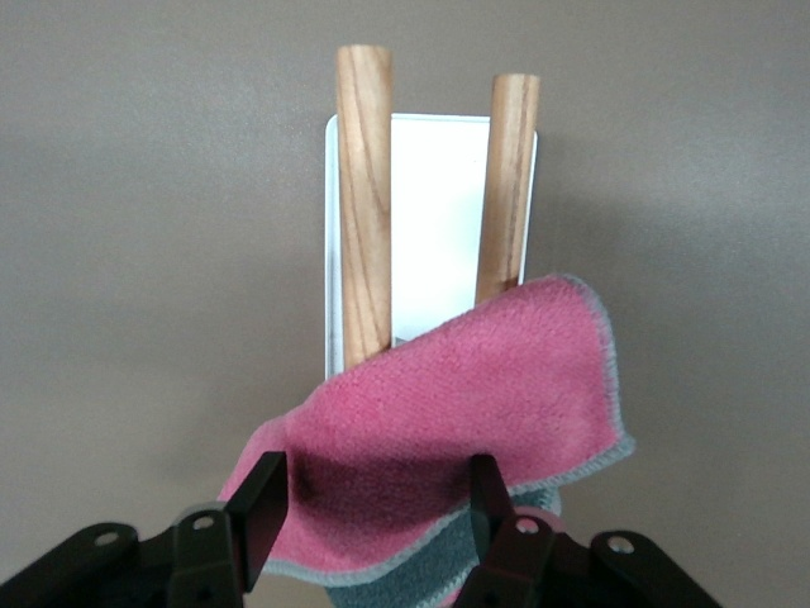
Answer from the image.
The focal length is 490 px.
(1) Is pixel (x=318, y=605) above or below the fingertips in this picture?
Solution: Below
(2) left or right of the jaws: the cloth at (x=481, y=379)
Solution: Right
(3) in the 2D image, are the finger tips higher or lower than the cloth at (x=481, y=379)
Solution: Lower
